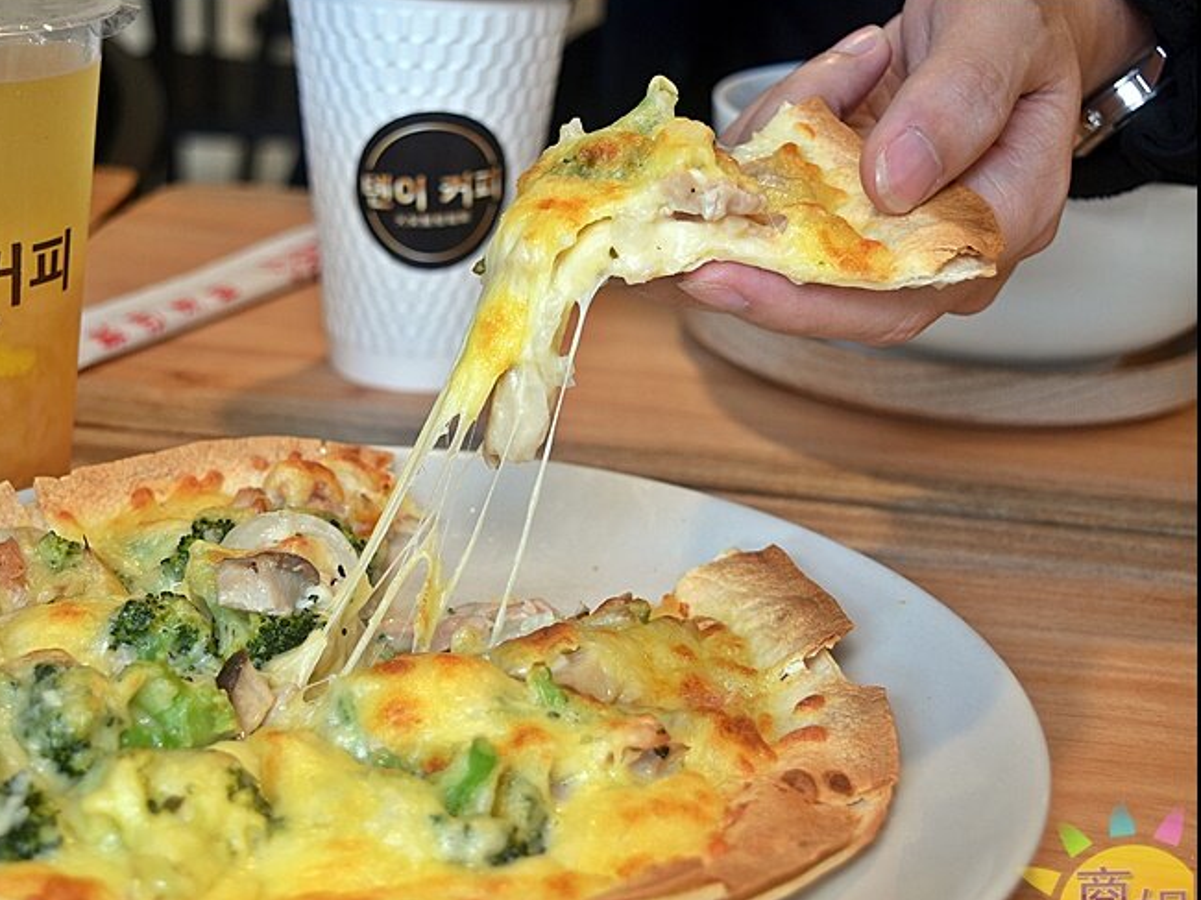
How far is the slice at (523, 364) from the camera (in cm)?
48.2
